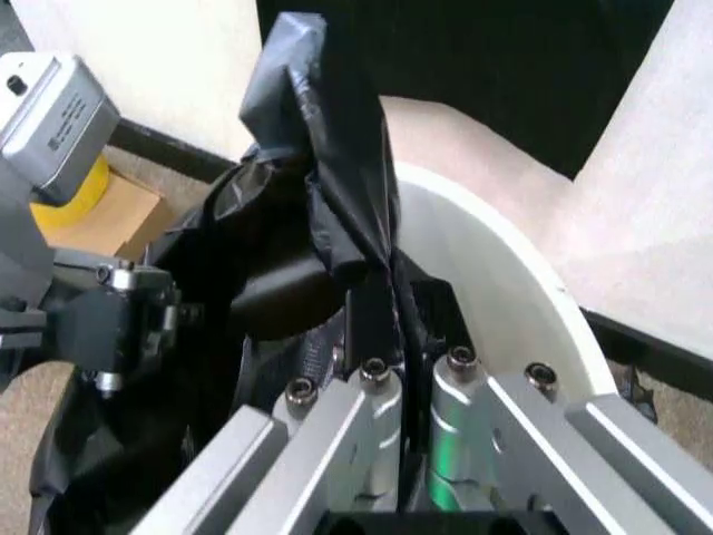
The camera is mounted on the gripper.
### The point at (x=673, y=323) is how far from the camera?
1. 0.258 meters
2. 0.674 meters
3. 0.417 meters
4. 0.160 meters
3

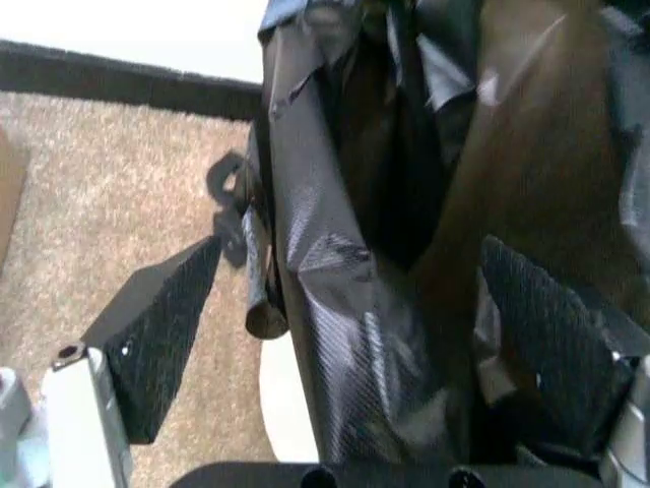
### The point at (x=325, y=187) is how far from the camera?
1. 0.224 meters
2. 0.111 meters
2

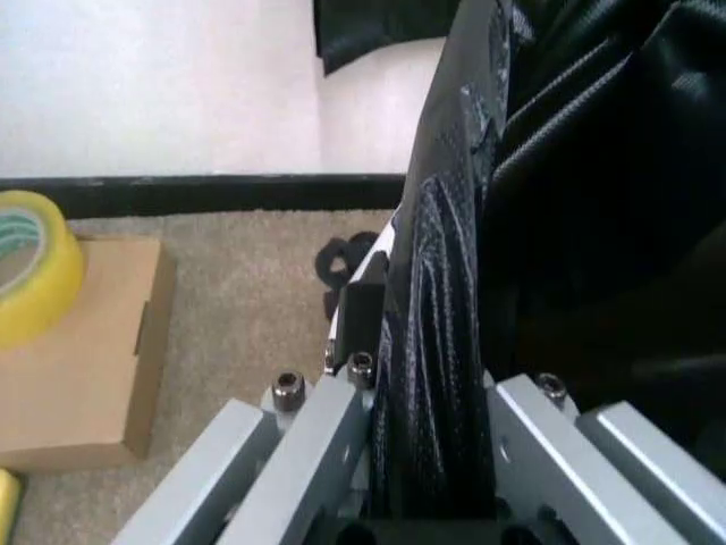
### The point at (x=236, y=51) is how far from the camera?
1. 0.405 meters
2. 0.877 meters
1

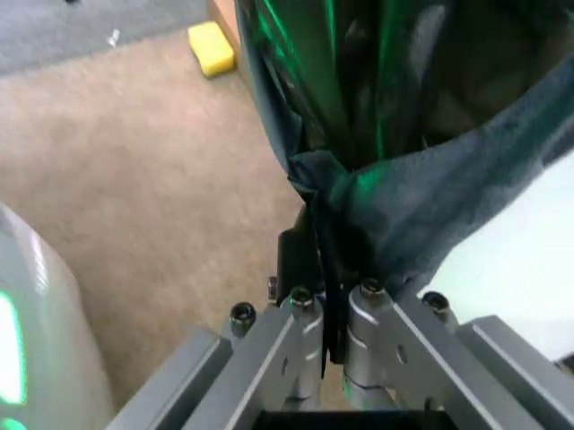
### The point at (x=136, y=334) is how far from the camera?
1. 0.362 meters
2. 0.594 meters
1

